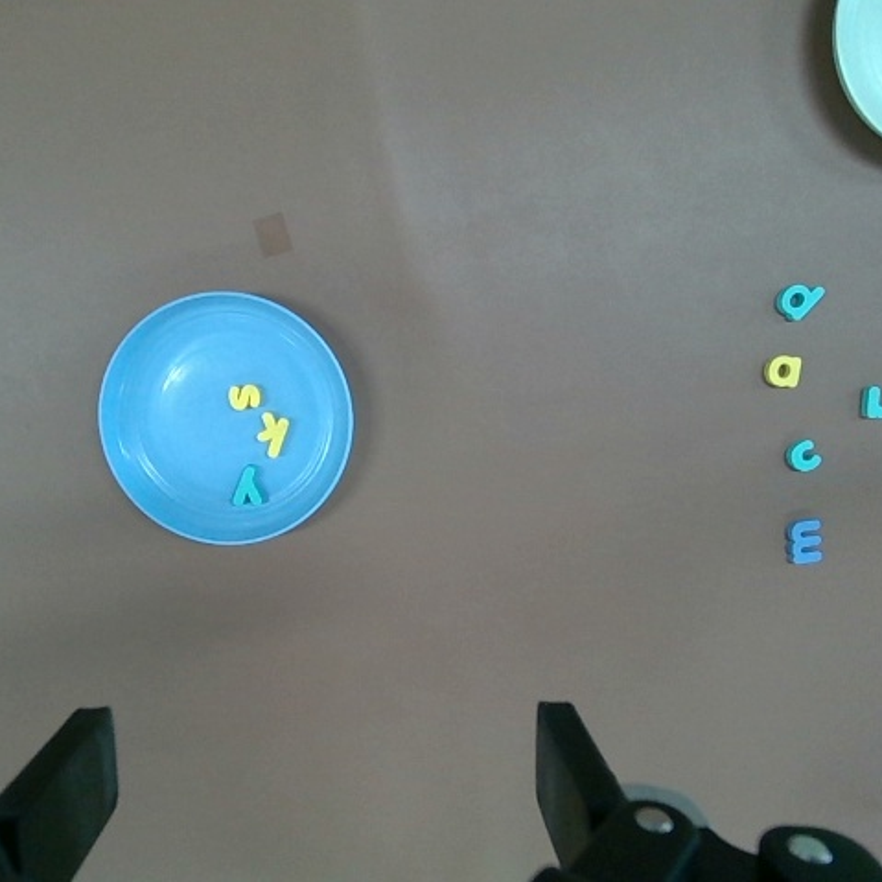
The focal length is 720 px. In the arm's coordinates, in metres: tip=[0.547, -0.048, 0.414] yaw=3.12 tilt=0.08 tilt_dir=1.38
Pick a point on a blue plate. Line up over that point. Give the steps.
Blue plate: at (190, 459)
Going straight down, the gripper lands at: (369, 437)
Offset right in the image ≈ -0.145 m
Offset up in the image ≈ -0.015 m
Image right, in the arm's axes = (cos(yaw), sin(yaw)) = (cos(3.12), sin(3.12)) = (-1.000, 0.022)
Image up, in the arm's axes = (-sin(yaw), cos(yaw)) = (-0.022, -1.000)
Move = offset right · image right + offset up · image up = -0.145 · (-1.000, 0.022) + (-0.015) · (-0.022, -1.000) = (0.145, 0.012) m
Goal = tip + move = (0.547, -0.048) + (0.145, 0.012) = (0.692, -0.036) m
Length of the move = √(0.145² + 0.012²) = 0.145 m
Lined up to begin with (within 0.02 m)? 0.145 ≥ 0.02, so no
